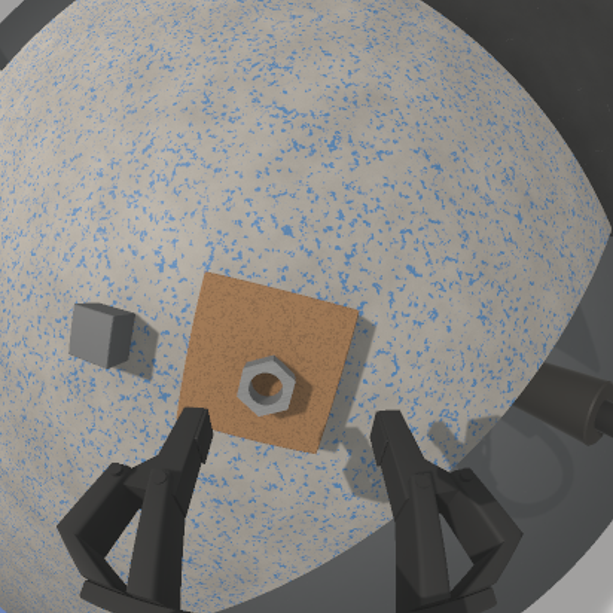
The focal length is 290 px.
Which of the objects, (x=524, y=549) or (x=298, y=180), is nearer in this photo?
(x=298, y=180)

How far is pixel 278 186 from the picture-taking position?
0.687ft

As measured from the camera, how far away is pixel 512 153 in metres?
0.22

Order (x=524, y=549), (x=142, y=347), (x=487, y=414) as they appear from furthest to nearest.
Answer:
(x=524, y=549) > (x=487, y=414) > (x=142, y=347)

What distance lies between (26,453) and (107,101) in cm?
39.6

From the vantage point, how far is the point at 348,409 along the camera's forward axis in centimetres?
21.8

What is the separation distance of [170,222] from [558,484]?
7.978 feet

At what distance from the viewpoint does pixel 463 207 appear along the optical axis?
221 millimetres

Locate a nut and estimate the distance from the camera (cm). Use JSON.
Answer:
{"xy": [267, 400], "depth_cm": 17.7}

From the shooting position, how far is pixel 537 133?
22.7cm

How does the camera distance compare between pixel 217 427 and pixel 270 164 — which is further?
pixel 270 164

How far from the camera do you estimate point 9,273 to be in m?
0.19

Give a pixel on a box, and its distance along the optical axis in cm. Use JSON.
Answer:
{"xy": [256, 334], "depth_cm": 18.4}

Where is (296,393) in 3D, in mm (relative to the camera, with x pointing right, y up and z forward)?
(-6, -57, 187)

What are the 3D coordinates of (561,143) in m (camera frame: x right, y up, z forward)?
(0.322, 0.211, 0.230)

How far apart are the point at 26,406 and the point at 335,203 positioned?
36.7cm

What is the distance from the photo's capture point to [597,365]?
1185 millimetres

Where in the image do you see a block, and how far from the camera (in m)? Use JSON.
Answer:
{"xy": [101, 334], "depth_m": 0.170}

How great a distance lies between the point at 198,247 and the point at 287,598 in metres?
1.94

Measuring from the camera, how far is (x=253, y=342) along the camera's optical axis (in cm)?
18.4
